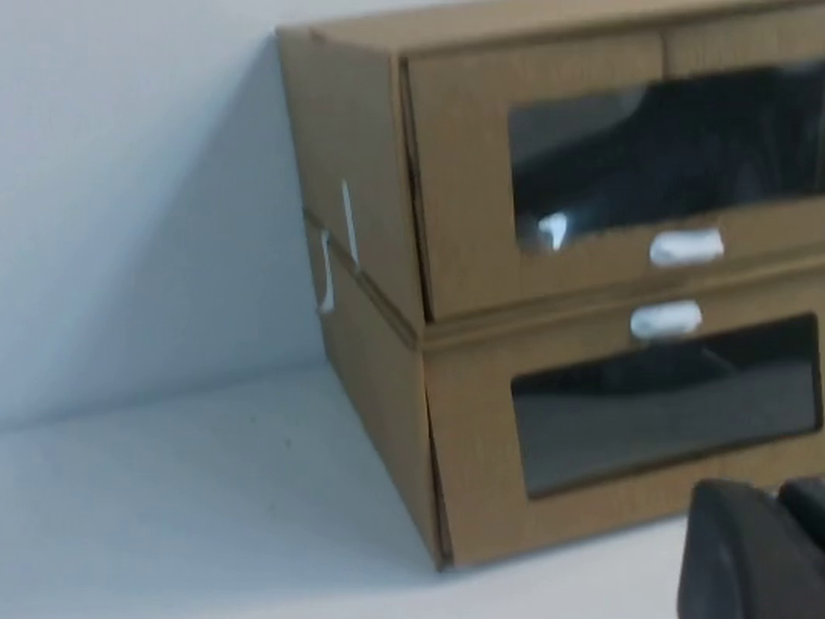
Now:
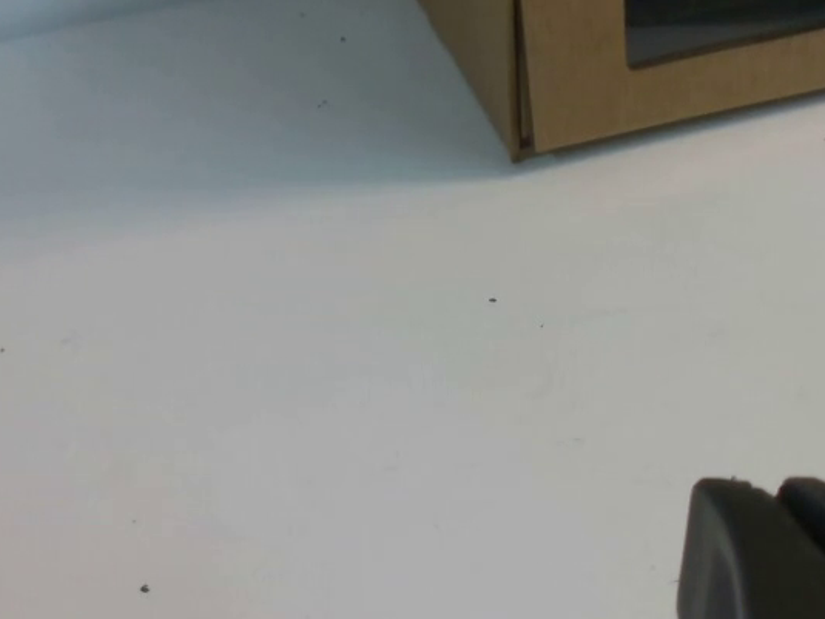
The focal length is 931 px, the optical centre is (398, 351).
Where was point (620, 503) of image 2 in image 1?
out of view
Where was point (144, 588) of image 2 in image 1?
out of view
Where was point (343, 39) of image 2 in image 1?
[290, 441]
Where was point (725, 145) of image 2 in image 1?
[615, 560]
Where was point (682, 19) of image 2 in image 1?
[568, 461]
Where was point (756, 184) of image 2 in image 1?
[641, 602]
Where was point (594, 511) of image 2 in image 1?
out of view
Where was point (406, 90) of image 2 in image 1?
[345, 495]
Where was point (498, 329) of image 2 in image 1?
out of view
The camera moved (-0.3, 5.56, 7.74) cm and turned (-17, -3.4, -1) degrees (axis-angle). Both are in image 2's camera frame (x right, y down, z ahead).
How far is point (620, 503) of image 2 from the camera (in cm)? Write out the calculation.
In image 1: out of view, so can't triangulate
Depth ≈ 27.5 cm
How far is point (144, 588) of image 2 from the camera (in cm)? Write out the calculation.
In image 1: out of view, so can't triangulate
Depth ≈ 27.5 cm
